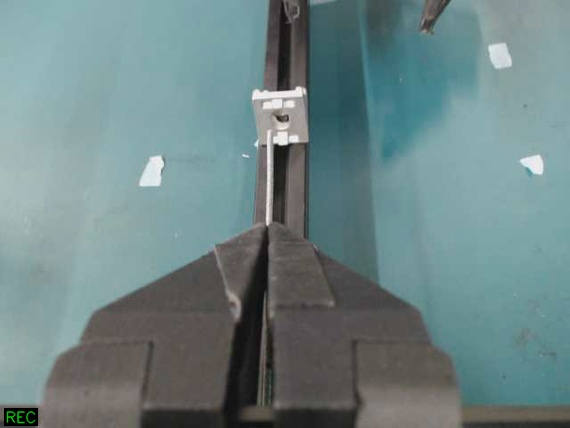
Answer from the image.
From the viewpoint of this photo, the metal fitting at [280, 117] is 22 cm away.
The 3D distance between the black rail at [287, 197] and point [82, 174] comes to 12 cm.
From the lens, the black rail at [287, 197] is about 22 cm away.
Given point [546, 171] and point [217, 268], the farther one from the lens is point [546, 171].
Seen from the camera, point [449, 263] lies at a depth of 24 cm.
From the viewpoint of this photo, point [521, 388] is 21 cm away.
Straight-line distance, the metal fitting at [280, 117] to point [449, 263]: 9 cm.
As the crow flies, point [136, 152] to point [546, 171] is 19 cm.
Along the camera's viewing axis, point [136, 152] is 29 cm out.
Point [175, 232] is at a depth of 26 cm.
